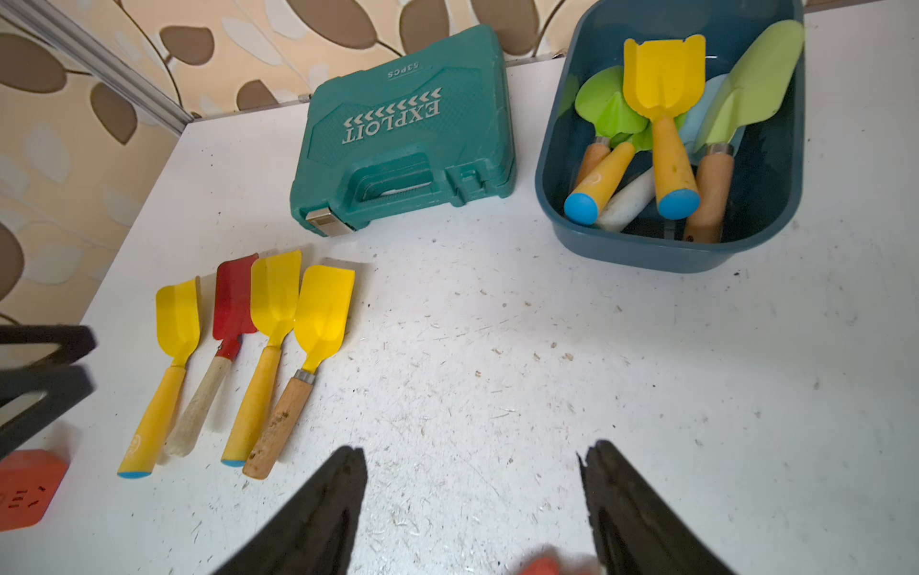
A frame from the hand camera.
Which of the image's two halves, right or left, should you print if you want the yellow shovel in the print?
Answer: right
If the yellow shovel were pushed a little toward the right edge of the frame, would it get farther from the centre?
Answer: yes
